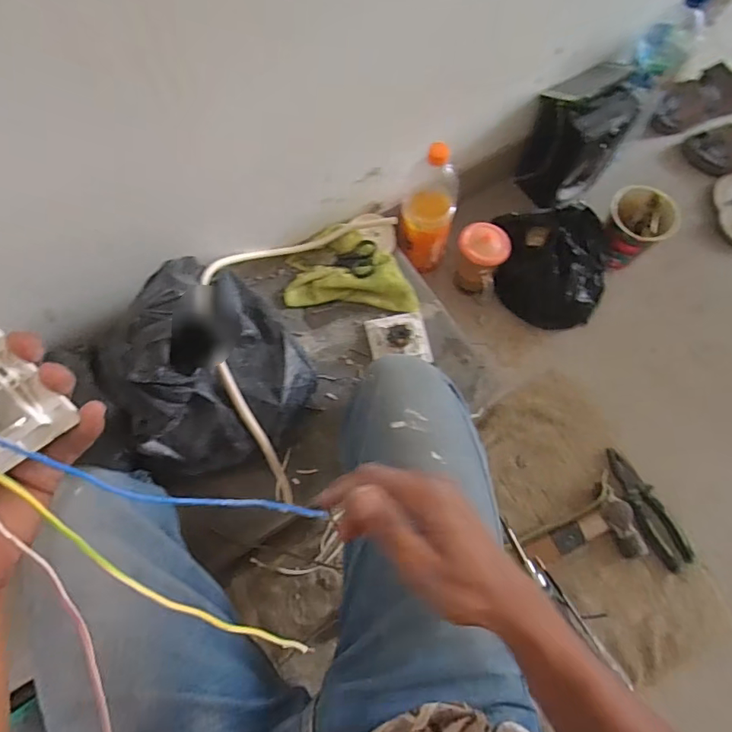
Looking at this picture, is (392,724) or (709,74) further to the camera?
(709,74)

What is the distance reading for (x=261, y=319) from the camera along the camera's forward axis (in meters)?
0.668

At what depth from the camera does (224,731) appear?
0.419 metres

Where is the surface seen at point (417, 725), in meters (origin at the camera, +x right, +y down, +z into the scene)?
(0.040, 0.280, 0.382)

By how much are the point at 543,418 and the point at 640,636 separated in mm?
334

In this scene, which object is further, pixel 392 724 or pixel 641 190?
pixel 641 190

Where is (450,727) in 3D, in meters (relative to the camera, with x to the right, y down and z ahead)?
(0.065, 0.277, 0.375)

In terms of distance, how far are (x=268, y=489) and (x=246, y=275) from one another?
1.105 feet

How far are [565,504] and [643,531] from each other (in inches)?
4.89

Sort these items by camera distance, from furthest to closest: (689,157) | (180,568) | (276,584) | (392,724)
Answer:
(689,157) → (276,584) → (180,568) → (392,724)

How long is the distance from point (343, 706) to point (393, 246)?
629 mm

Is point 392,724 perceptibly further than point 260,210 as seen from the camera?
No

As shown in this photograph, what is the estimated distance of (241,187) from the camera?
74.5cm

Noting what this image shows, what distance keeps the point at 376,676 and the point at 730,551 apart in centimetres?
108.2

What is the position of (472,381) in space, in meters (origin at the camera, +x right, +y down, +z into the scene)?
(0.158, 0.023, 0.731)

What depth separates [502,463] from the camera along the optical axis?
78.4cm

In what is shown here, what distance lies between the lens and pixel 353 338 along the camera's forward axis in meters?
0.758

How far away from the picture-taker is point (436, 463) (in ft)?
1.678

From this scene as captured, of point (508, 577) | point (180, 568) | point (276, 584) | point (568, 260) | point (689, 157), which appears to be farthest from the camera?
point (689, 157)

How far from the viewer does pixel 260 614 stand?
69.6 centimetres

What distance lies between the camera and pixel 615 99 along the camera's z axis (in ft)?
2.627

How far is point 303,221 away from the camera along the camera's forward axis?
2.553ft

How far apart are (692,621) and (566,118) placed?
2.588ft
